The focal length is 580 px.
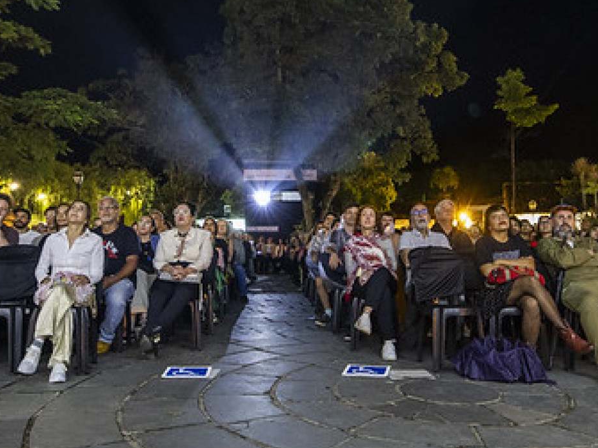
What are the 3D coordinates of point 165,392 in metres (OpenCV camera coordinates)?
(-0.87, 1.09, 3.90)

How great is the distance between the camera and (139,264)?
6.48 m

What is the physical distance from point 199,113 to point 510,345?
719 inches

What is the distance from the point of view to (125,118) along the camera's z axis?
70.0 feet

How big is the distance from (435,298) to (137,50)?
773 inches

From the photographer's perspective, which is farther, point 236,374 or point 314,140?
point 314,140

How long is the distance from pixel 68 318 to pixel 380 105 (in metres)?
16.9

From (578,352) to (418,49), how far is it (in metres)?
16.6

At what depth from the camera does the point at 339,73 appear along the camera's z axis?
744 inches

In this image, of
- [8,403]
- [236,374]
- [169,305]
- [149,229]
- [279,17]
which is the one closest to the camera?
[8,403]

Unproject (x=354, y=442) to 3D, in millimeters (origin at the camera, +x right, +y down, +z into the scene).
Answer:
(274, 1050, 2892)

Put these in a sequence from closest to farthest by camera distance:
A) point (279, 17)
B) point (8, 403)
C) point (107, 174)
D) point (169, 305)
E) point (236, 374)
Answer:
point (8, 403) < point (236, 374) < point (169, 305) < point (279, 17) < point (107, 174)

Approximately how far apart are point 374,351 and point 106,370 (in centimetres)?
236

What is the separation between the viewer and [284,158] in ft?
66.4

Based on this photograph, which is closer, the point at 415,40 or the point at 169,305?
the point at 169,305

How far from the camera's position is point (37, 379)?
4306 millimetres

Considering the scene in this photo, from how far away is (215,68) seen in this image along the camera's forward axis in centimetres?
1998

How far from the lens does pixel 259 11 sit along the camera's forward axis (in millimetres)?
18455

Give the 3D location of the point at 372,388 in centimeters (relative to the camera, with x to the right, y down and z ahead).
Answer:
(50, 109, 399)

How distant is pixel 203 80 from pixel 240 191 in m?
4.98

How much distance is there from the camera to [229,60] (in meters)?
19.4

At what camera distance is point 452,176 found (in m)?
44.7
